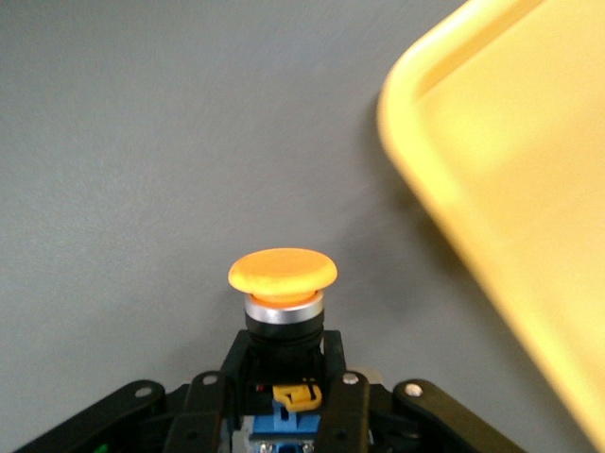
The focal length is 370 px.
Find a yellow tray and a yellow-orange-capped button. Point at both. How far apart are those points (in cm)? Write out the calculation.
Yellow tray: pixel (492, 104), depth: about 20.5 cm
Yellow-orange-capped button: pixel (282, 277), depth: about 12.5 cm
Difference in the image plane: about 14.3 cm
Depth difference = 20.5 - 12.5 = 8.0 cm
Distance = sqrt(difference in the image plane^2 + depth difference^2) = sqrt(14.3^2 + 8.0^2) = 16.4 cm
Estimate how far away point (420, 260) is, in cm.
22.8
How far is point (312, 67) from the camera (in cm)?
20.2
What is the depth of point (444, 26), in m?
0.170
